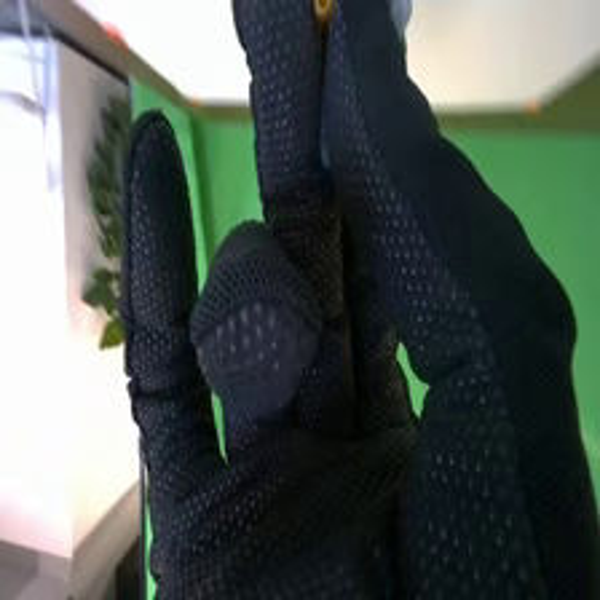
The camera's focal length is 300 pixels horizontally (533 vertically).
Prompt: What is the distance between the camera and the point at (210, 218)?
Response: About 633 mm.

